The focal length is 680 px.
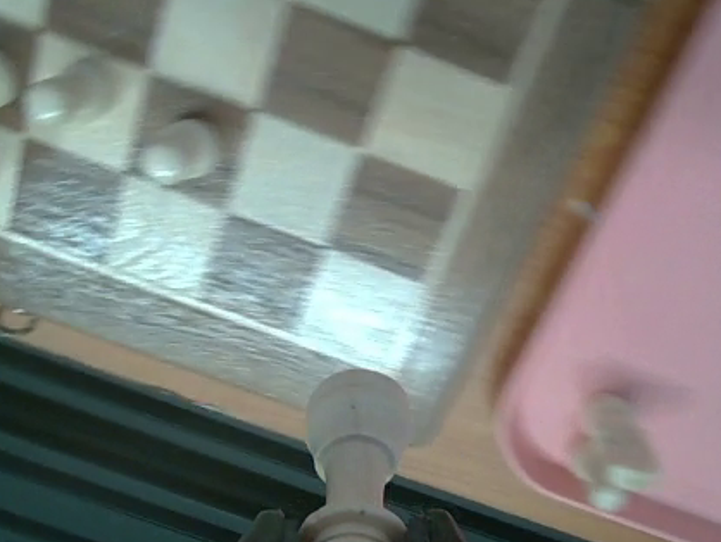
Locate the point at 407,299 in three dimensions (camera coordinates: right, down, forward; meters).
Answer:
(0.014, 0.009, 0.202)

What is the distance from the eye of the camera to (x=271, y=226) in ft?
0.648

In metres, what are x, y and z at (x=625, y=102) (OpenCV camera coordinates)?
(0.078, -0.050, 0.204)

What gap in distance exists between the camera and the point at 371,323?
20.6cm

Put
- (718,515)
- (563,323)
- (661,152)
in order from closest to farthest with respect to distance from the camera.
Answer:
(661,152)
(563,323)
(718,515)

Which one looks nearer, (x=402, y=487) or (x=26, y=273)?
(x=26, y=273)

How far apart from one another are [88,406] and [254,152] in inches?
5.27

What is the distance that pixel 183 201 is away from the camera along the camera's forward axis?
19.6 cm

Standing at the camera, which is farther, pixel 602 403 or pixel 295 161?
pixel 602 403

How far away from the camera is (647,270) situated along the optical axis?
218 mm

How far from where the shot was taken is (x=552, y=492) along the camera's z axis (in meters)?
0.234

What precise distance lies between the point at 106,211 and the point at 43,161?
0.022 meters

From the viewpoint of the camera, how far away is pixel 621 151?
0.681 feet

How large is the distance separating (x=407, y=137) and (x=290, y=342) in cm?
7.2

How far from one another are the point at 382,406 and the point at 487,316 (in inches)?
4.03

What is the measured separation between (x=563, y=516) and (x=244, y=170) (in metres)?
0.176

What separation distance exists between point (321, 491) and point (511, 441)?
0.080 m

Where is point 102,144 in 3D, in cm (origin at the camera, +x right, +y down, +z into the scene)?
(-7.3, -3.6, 19.2)

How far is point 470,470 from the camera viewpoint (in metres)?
0.250

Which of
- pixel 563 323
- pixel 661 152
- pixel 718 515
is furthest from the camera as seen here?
pixel 718 515

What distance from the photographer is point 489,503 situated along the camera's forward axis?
0.255 metres

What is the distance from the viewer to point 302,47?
7.11 inches

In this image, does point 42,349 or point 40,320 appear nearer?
point 40,320
